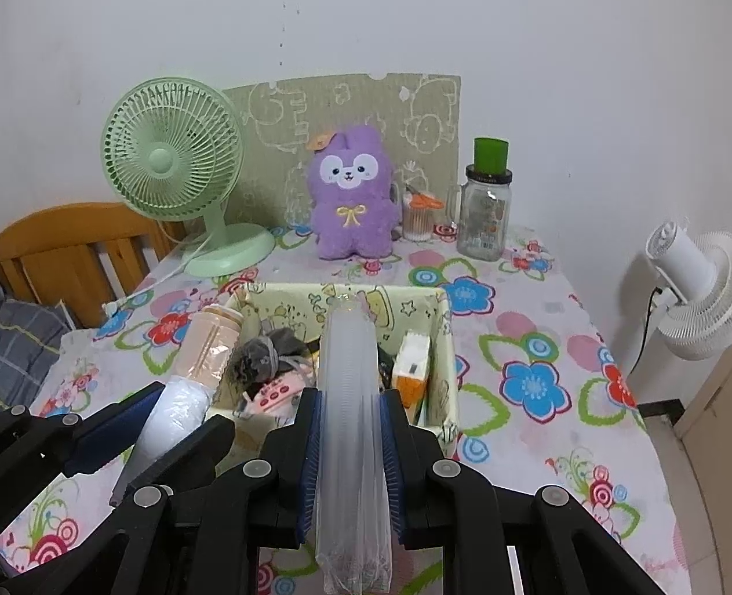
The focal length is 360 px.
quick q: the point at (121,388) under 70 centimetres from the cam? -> Yes.
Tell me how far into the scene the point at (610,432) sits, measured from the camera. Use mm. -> About 275 millimetres.
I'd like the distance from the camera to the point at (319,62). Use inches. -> About 19.9 inches.
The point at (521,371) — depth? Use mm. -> About 352 millimetres.
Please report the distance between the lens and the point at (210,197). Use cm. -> About 45.7 centimetres.
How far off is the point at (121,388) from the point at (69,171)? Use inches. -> About 25.6 inches.
